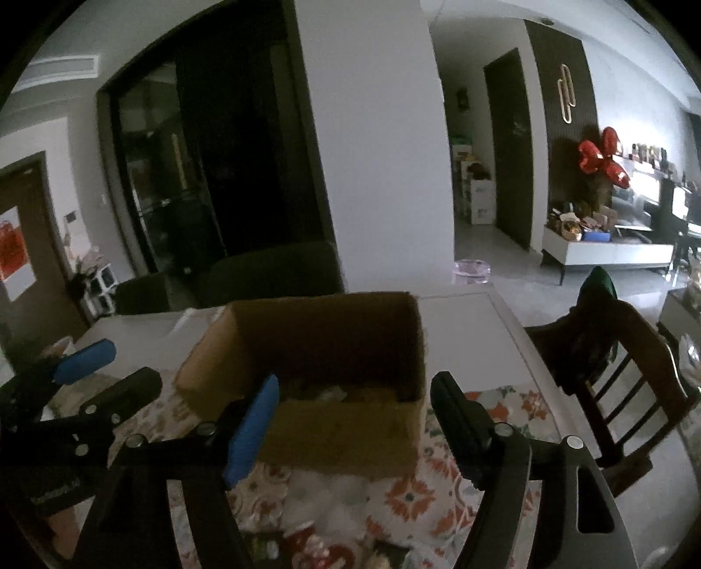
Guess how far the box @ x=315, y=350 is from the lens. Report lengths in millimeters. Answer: Looks like 342mm.
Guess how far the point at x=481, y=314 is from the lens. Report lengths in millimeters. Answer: Looks like 467mm.
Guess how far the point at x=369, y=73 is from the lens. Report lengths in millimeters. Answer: Looks like 873mm.
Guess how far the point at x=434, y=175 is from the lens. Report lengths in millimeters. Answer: Looks like 1118mm.
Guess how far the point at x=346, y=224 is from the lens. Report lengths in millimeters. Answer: Looks like 1271mm.
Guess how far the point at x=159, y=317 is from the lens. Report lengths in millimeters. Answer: Looks like 665mm.
